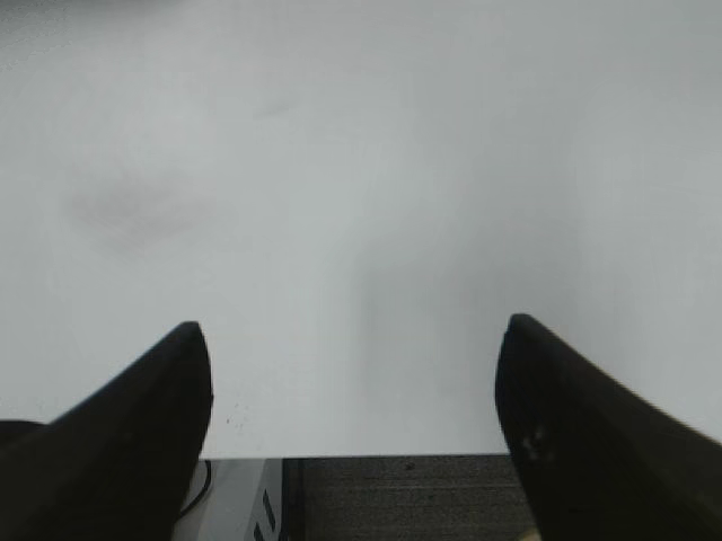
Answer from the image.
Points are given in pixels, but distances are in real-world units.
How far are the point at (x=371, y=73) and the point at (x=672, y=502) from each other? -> 10.1 inches.
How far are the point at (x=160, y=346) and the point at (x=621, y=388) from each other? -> 3.2 inches.
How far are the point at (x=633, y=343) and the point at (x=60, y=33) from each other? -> 13.3 inches.
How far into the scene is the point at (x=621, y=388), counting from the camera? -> 3.5 inches.
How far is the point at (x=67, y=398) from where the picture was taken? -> 11.0 inches.
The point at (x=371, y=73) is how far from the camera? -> 11.3 inches.
